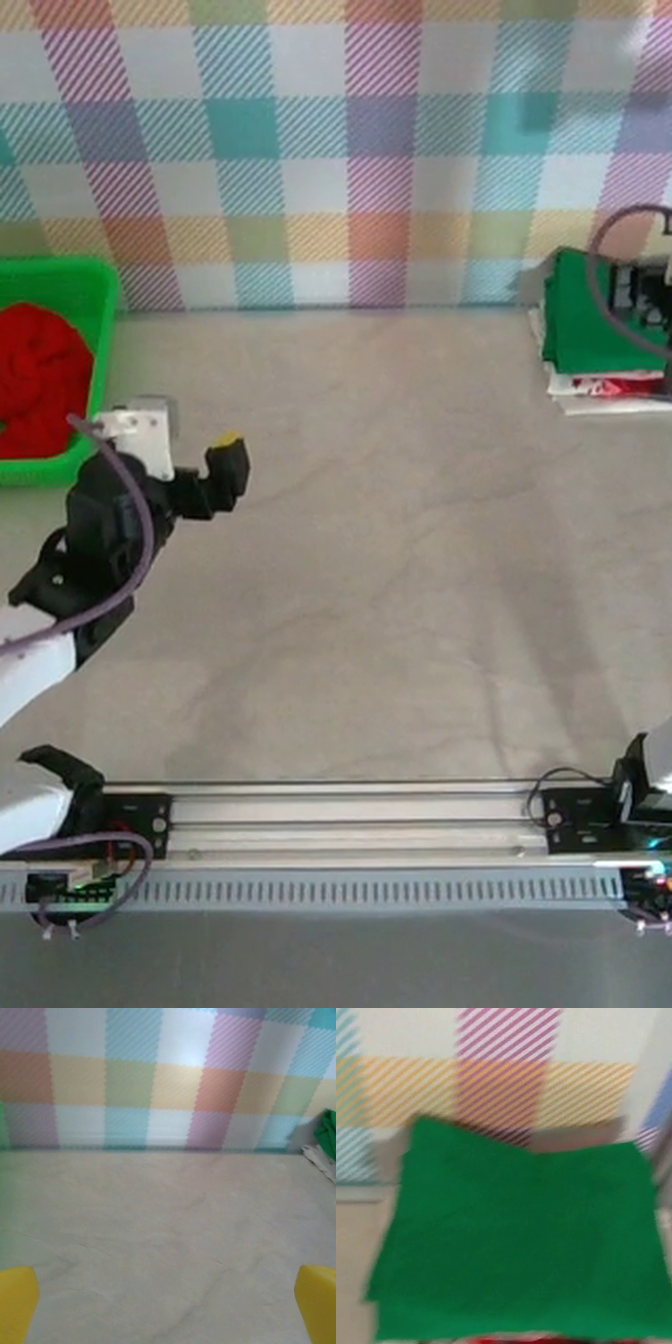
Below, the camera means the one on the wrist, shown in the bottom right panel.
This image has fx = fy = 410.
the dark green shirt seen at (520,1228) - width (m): 0.237
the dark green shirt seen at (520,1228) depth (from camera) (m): 0.350
